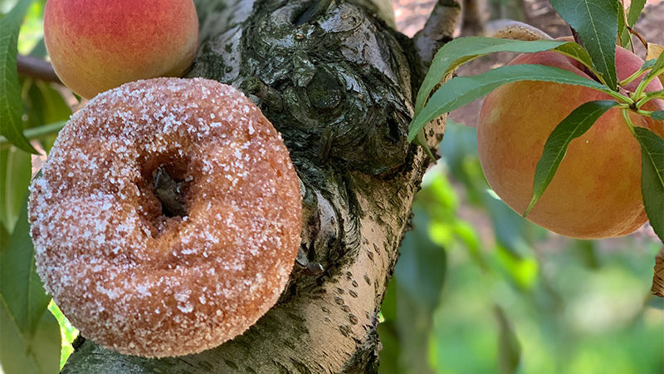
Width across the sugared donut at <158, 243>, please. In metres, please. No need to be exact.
About 0.08 meters
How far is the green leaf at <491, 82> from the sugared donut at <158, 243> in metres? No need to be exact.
About 0.13 meters
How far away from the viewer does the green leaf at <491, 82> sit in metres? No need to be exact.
About 0.33 meters
